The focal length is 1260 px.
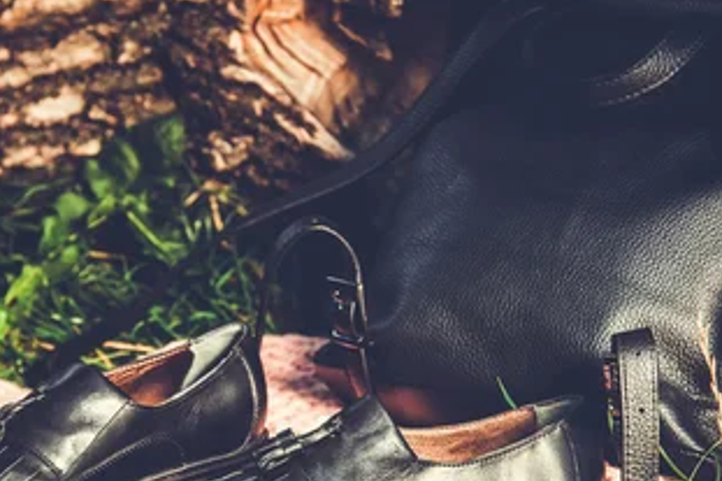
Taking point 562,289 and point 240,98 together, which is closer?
point 562,289

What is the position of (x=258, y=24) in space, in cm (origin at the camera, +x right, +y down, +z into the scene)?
(-20, -43, 257)

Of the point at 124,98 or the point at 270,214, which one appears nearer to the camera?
the point at 270,214

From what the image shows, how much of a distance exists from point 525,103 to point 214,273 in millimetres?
732

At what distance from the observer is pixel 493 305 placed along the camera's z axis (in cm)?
198

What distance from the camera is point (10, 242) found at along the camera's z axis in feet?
8.53

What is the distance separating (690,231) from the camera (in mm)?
1889

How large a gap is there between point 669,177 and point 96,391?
91 centimetres

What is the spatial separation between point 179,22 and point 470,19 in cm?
62

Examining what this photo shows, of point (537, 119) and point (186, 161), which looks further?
point (186, 161)

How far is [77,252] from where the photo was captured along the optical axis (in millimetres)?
2570

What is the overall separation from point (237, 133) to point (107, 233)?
348mm

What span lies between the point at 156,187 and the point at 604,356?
117 centimetres

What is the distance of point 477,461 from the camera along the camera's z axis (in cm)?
173

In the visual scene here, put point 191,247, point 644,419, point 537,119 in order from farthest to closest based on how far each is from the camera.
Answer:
point 191,247 > point 537,119 > point 644,419

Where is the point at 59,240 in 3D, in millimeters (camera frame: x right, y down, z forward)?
(-612, 1, 2571)

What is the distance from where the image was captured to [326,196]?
2.28m

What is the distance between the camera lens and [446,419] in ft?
6.73

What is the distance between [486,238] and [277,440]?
1.67ft

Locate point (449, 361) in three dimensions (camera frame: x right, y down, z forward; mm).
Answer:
(142, 194, 2019)

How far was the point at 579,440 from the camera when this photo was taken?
1769 millimetres

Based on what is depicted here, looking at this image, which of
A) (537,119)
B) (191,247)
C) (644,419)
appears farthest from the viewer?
(191,247)

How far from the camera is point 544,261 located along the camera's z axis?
1958 mm
